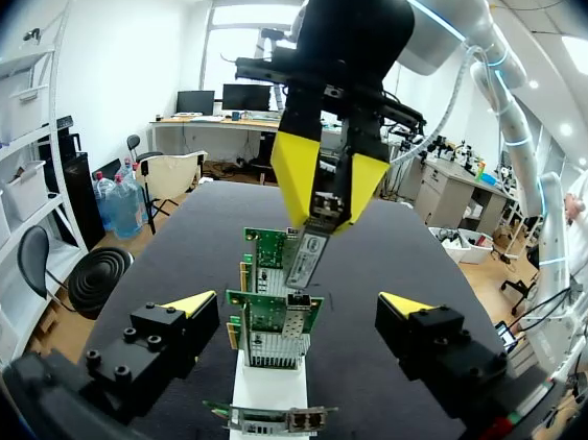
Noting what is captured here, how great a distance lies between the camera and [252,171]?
117.56 inches

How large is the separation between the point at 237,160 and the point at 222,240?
2.792 m

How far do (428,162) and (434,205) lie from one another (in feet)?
1.397

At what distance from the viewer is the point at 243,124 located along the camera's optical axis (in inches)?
83.27

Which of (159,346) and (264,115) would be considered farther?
(264,115)

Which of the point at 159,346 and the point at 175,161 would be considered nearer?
the point at 159,346

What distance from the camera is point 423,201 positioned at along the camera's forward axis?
1856 mm

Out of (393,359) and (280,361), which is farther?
(393,359)

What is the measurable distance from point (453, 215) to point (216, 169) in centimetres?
297.0

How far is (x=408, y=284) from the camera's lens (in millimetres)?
366

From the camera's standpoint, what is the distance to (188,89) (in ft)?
8.446

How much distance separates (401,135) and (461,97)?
145.7 centimetres

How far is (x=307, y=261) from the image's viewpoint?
0.414ft

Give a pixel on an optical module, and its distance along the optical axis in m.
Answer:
(309, 255), 0.125 m

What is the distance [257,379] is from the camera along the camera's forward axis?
19.7cm

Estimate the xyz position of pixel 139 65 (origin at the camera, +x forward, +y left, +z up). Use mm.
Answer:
(1534, 1755, 1732)

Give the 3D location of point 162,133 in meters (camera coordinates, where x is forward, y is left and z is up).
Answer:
(2.395, 1.766, 1.142)

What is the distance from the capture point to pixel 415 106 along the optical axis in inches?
94.85
